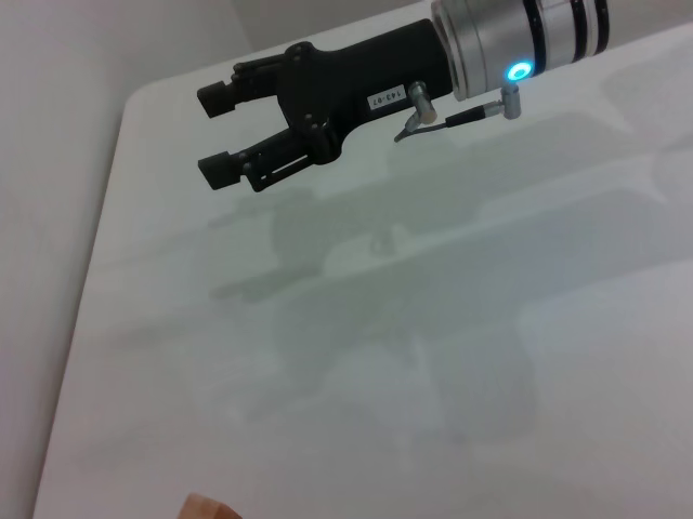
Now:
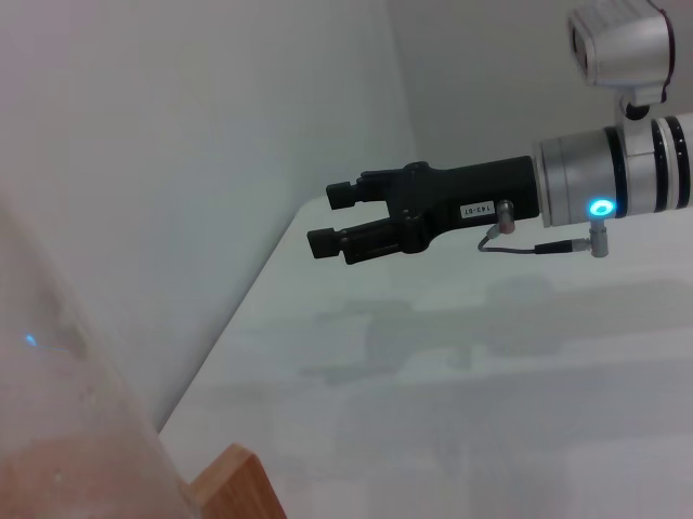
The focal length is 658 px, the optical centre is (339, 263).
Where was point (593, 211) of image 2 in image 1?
[511, 76]
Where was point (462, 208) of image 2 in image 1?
[370, 98]
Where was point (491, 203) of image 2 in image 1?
[401, 88]
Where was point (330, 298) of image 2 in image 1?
[217, 201]
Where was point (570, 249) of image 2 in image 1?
[482, 115]
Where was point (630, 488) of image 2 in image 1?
[581, 346]
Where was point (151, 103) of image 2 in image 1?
out of view
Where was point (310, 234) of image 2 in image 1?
[202, 162]
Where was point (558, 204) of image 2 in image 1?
[474, 76]
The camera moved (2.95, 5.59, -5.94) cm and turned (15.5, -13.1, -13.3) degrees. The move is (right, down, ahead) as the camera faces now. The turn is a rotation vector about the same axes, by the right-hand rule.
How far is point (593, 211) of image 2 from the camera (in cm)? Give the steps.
Match in image 1: (511, 76)
Lens distortion: small
Corrected for the turn = (511, 76) rotated by (-15.5, 13.1, 13.3) degrees = (697, 314)
Parallax in x = 697 - 593 = 104 px
Pixels from centre = 697 - 339 = 358 px
Depth = (focal length * move right - pixels from centre * move ahead) / parallax = (658 * 2.95 - 358 * (-5.94)) / 104 = (1941.1 - (-2126.52)) / 104 = 4067.62 / 104 = 39.1 cm
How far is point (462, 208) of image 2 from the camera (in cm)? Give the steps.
Match in image 1: (370, 98)
Lens distortion: small
Corrected for the turn = (370, 98) rotated by (-15.5, 13.1, 13.3) degrees = (539, 305)
Parallax in y = 305 - 208 = 97 px
Pixels from centre = 305 - 263 = 42 px
Depth = (focal length * move down - pixels from centre * move ahead) / parallax = (658 * 5.59 - 42 * (-5.94)) / 97 = (3678.22 - (-249.48)) / 97 = 3927.7 / 97 = 40.5 cm
